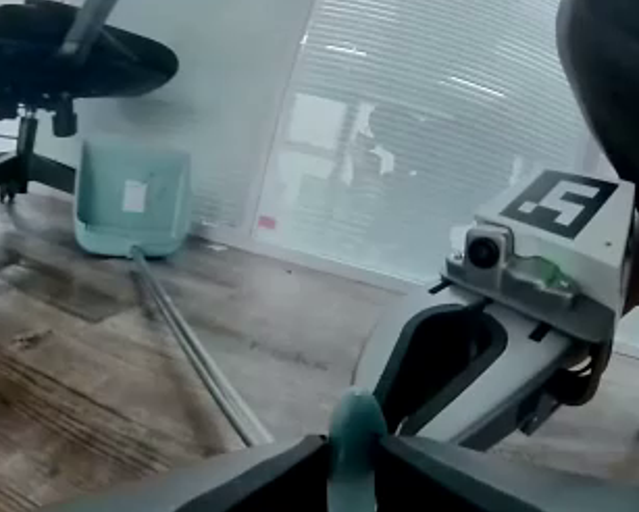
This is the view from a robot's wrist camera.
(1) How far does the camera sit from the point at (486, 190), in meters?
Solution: 0.841 meters.
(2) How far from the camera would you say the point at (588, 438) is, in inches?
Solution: 11.9 inches from the camera.
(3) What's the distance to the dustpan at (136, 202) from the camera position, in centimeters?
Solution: I'd estimate 62.4 centimeters.
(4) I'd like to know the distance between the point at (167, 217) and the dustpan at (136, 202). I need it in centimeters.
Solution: I get 7.3 centimeters.
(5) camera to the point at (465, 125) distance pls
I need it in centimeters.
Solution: Somewhere near 83.0 centimeters.
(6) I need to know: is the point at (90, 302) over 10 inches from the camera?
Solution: yes
